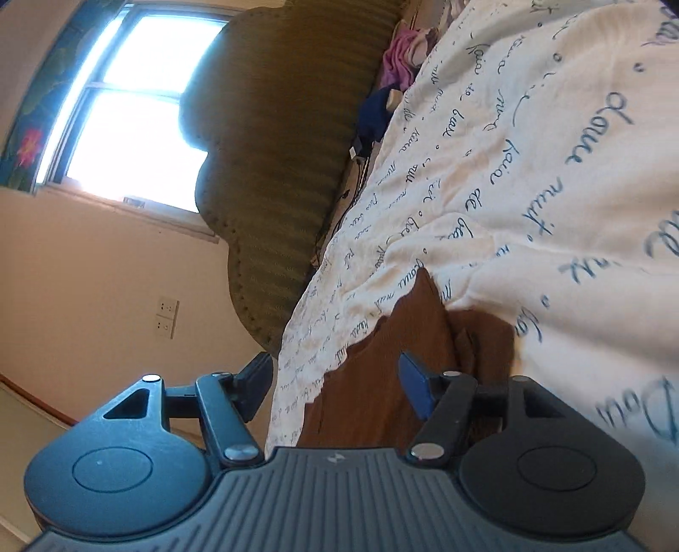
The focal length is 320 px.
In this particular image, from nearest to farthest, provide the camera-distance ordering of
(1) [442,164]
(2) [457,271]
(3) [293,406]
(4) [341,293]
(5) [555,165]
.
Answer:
1. (5) [555,165]
2. (2) [457,271]
3. (1) [442,164]
4. (4) [341,293]
5. (3) [293,406]

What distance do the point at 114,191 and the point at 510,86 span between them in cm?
147.7

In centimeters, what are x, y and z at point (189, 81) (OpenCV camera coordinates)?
(-62.5, -87.0, 104.5)

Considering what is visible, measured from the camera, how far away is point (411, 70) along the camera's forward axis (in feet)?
2.111

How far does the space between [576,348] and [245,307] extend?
1175mm

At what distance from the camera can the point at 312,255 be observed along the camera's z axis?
120.2 cm

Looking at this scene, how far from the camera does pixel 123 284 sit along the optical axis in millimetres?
1138

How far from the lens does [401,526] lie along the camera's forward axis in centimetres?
3.8

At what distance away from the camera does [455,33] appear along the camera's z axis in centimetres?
24.0

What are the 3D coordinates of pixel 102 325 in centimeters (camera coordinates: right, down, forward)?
(-103.9, 17.9, 113.1)

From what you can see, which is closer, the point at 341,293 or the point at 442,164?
the point at 442,164

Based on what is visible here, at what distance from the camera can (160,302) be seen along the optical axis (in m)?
1.172

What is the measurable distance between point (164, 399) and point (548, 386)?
14.8 cm

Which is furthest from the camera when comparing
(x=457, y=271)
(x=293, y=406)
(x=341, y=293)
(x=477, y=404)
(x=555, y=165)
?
(x=293, y=406)

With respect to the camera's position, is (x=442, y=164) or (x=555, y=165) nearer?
(x=555, y=165)

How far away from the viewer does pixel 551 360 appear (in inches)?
4.57

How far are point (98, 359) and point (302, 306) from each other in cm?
113.2

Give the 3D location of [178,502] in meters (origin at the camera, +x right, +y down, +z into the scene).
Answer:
(-0.026, 0.036, 0.039)

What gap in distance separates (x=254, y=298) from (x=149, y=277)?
1.552 ft

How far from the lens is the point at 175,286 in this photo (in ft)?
3.857

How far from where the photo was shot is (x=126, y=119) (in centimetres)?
108.2

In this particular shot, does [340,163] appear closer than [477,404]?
No

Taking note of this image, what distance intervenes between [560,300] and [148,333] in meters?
1.399
